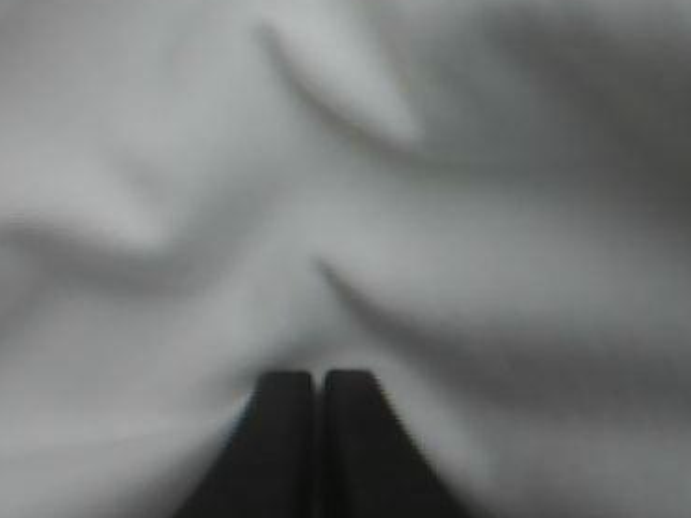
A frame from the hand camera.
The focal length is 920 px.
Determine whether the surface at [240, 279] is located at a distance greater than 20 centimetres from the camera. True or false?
false

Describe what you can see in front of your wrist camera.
A pale grey, softly wrinkled surface that looks like fabric fills the view, with several shadowy folds running across it. Two dark gripper fingers reach in from the bottom edge. The image is blurry, and no other objects can be made out.

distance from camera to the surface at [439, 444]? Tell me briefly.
About 12.4 centimetres.

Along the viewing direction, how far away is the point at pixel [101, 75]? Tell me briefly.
11.9 centimetres or so.

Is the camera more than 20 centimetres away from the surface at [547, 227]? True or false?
false

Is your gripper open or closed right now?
It is closed or very nearly closed, with only a thin gap showing between the fingers.

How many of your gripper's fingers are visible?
Two fingers

